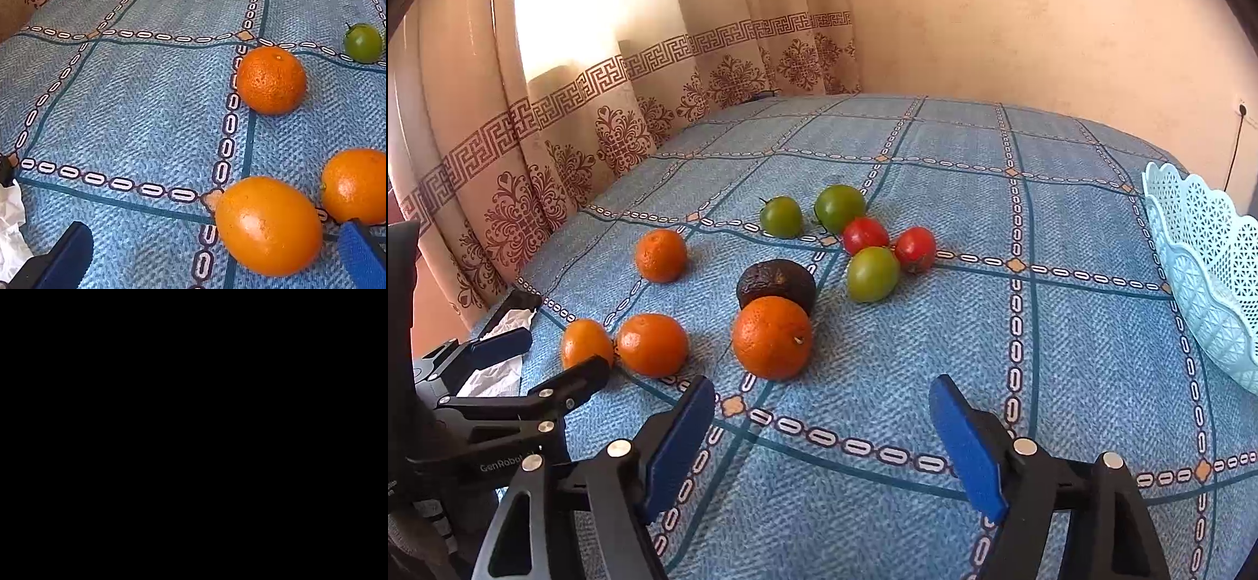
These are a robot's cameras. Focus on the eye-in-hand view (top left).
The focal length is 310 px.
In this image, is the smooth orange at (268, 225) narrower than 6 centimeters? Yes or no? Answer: yes
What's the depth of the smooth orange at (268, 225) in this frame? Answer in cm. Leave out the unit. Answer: 10.5
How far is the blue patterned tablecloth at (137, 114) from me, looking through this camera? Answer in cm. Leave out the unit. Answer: 18.2
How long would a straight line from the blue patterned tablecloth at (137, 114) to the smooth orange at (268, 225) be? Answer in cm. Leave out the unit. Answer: 11.0
